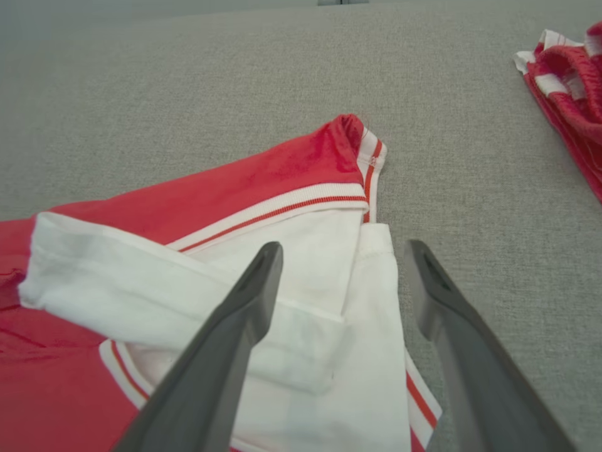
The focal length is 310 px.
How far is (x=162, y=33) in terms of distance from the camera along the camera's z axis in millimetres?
344

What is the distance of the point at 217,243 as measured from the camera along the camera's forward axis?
163 millimetres

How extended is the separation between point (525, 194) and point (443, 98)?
0.296 feet

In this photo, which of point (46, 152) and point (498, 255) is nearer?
point (498, 255)

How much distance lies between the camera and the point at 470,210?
16.4 centimetres

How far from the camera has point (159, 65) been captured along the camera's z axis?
29.9 cm

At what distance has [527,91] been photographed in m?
0.201

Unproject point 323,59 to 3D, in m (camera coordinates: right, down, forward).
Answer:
(0.020, -0.139, 0.258)

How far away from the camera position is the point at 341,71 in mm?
243

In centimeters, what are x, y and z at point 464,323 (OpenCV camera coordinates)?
(3.9, 2.3, 6.9)

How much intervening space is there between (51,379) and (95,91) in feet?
0.818

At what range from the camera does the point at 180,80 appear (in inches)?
10.89

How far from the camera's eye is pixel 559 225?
15.1 cm

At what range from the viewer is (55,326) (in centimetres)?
17.9

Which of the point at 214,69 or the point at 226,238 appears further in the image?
the point at 214,69

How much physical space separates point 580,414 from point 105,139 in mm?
335

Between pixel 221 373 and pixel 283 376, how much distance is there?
0.072 metres

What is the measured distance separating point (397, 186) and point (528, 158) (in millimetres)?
82

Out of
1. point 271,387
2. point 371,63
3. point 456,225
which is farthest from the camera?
point 371,63

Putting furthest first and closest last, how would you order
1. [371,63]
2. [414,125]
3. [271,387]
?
1. [371,63]
2. [414,125]
3. [271,387]

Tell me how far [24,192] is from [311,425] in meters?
0.260

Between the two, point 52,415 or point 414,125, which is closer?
point 52,415

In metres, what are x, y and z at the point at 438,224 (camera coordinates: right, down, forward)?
(0.076, -0.001, 0.164)
